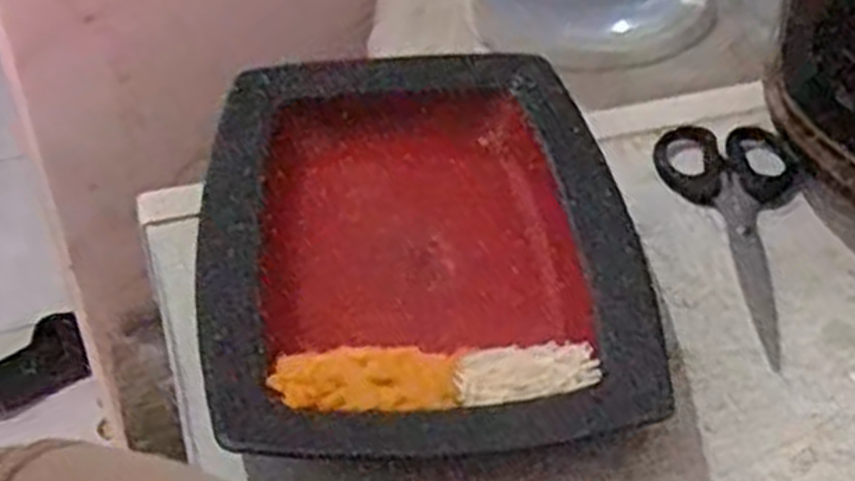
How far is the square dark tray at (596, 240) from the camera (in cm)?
43.8
